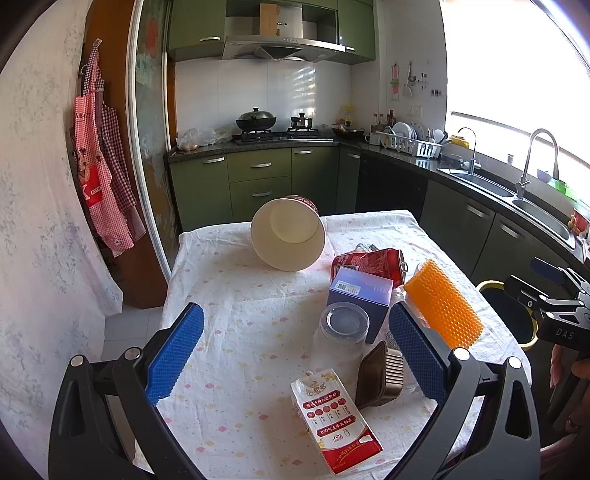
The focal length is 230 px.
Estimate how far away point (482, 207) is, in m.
0.69
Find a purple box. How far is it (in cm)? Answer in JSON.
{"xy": [359, 297], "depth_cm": 25.5}
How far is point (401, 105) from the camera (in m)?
1.49
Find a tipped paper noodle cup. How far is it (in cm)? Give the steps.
Pixel: (288, 238)
Edges: (274, 199), (300, 270)
Size in pixels = √((300 - 274)² + (270 - 199)²) = 76 px
True size ≈ 13.6 cm
Depth = focal length × true size / size in pixels = 230 × 13.6 / 76 = 41.2 cm
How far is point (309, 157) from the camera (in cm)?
160.6
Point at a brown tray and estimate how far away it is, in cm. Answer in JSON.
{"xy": [381, 376], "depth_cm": 18.6}
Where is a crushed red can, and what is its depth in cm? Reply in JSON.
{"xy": [368, 260], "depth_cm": 32.4}
